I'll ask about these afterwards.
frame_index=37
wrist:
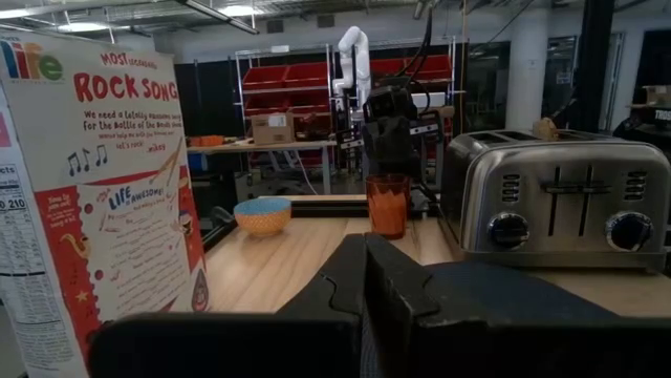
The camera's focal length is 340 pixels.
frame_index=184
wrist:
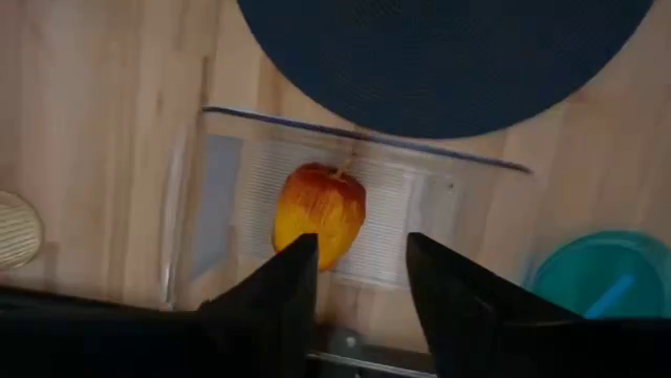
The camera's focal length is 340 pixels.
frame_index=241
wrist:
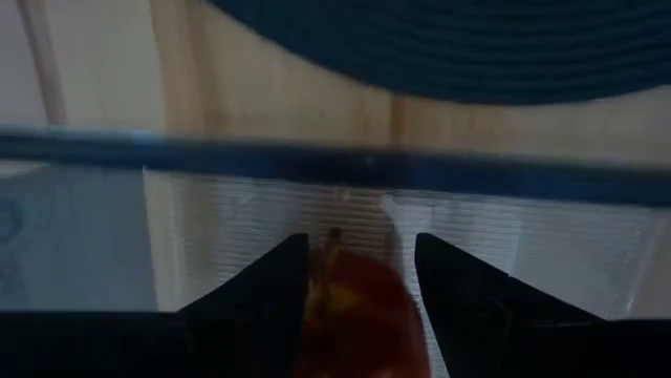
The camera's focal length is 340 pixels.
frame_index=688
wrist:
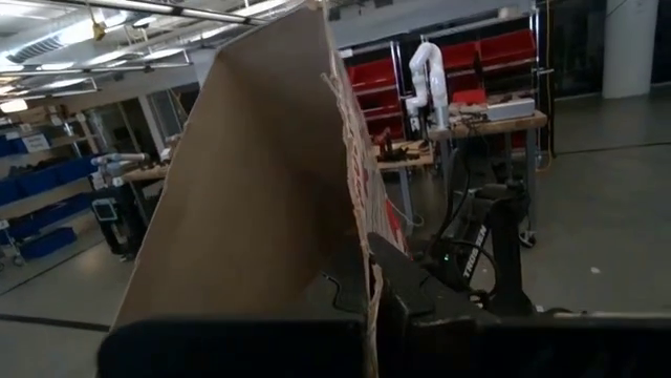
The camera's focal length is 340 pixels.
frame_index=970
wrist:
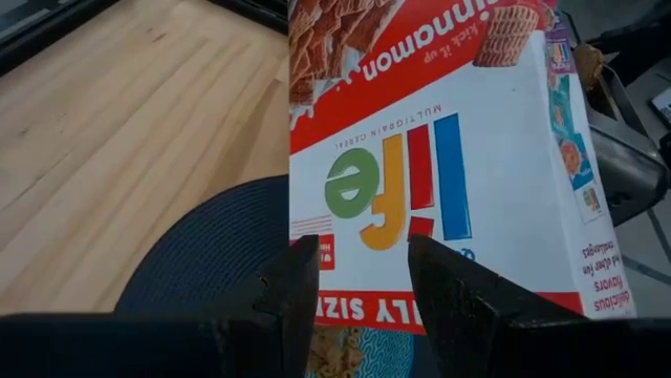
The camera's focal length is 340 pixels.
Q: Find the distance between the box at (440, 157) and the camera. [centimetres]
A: 19.2 centimetres
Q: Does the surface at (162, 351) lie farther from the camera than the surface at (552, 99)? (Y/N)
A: N
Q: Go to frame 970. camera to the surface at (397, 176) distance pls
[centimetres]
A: 20.9 centimetres
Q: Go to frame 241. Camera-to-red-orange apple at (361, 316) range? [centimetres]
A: 11.6 centimetres
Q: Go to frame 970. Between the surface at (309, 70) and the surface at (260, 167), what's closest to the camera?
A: the surface at (309, 70)
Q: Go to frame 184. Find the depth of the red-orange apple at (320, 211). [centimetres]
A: 25.6 centimetres
